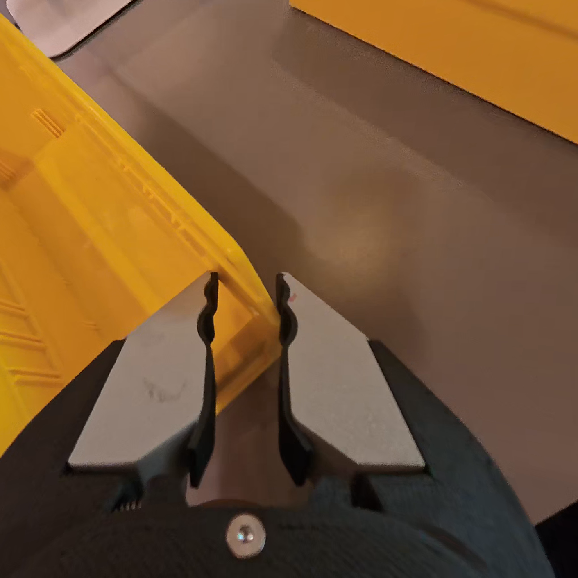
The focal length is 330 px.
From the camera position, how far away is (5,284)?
6.71 inches

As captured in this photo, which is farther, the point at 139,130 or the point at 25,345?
the point at 139,130

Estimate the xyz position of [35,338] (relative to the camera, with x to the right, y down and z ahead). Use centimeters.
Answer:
(-13.6, 2.6, 15.9)

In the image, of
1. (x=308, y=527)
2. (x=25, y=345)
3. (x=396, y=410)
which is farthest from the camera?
(x=25, y=345)

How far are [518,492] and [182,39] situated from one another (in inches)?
15.32

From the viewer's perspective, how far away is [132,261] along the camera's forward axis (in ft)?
0.70

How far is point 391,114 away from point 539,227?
11.1 cm

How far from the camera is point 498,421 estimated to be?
0.16m

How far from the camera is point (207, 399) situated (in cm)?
7.3

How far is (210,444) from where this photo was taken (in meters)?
0.07

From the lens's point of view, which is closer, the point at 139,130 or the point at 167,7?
the point at 139,130

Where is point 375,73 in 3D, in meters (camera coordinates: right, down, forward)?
(0.056, -0.147, 0.245)

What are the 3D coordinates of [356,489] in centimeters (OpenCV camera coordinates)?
(1.2, 3.9, 6.5)

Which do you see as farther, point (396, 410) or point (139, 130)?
point (139, 130)

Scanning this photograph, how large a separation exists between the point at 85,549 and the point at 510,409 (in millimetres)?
179

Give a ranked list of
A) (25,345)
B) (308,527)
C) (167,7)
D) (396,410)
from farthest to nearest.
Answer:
(167,7)
(25,345)
(396,410)
(308,527)

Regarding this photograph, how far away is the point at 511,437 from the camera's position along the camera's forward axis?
0.526 ft

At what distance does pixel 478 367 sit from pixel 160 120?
278 millimetres

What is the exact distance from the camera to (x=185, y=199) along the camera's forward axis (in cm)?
12.1

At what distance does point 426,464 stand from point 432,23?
0.772ft

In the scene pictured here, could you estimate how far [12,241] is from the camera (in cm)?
20.6

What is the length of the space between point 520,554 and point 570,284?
6.54 inches

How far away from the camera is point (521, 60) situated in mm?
187
